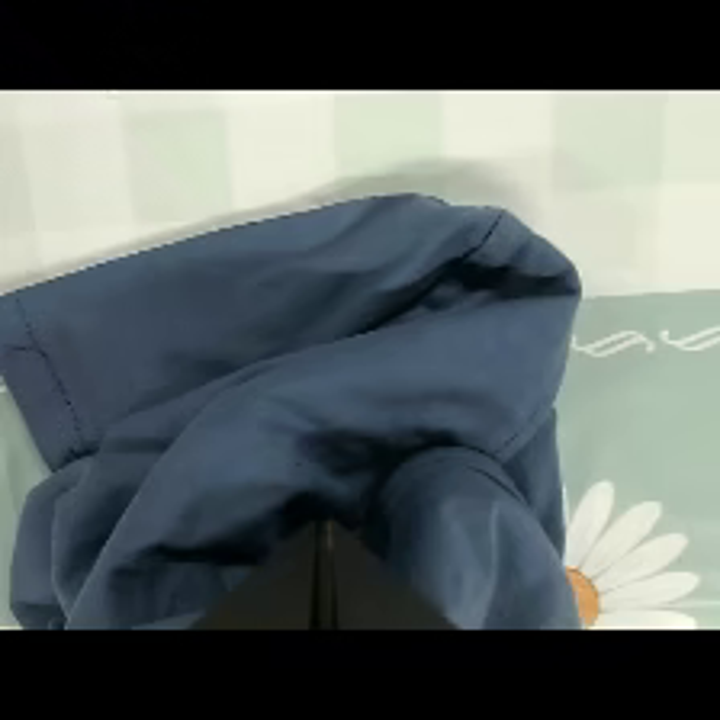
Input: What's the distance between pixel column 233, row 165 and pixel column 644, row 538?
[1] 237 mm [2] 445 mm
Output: 1
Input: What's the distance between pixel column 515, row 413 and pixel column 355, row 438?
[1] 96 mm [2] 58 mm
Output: 2
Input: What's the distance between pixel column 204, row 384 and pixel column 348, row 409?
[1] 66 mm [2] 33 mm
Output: 1
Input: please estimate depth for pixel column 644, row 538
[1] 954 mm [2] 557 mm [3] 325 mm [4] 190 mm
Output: 3
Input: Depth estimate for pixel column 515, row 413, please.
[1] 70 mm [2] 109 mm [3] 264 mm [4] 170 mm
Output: 3
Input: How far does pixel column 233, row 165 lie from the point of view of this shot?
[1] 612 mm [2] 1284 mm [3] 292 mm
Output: 3
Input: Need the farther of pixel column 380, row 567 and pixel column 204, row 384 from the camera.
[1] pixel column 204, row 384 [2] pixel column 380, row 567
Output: 1
